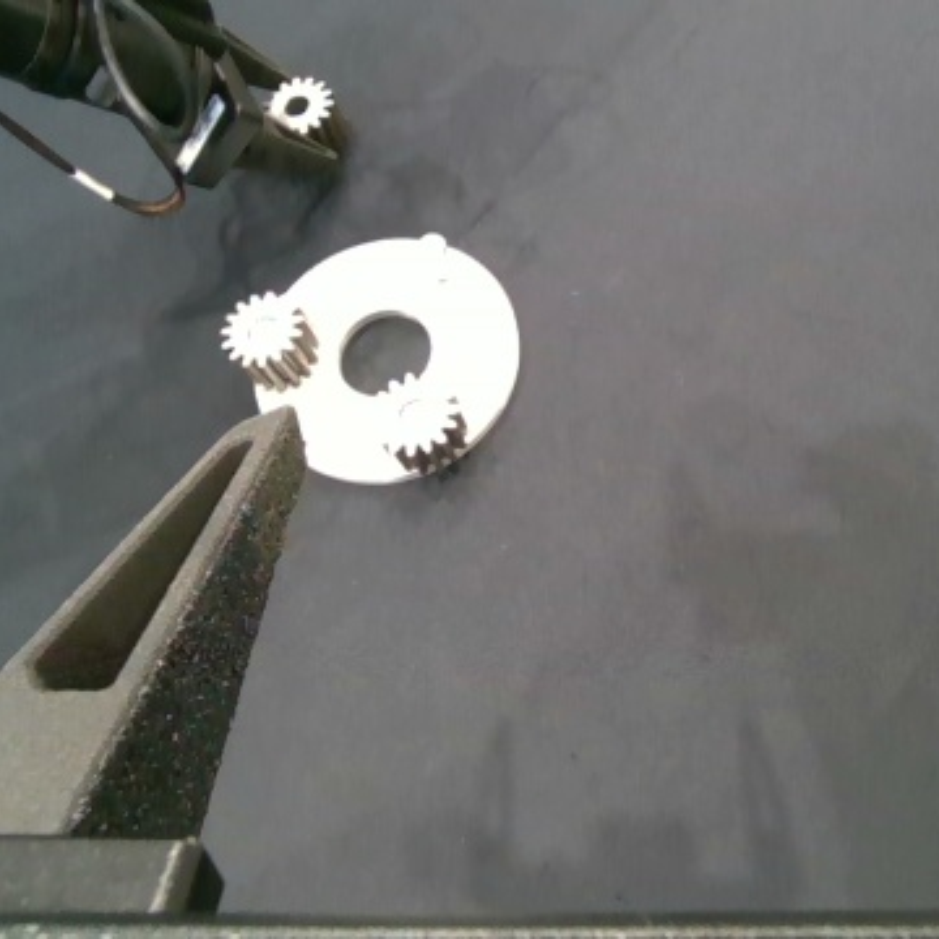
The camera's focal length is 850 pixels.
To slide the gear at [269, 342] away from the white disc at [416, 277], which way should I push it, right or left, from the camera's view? left
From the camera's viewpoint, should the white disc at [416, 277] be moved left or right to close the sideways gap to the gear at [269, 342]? left
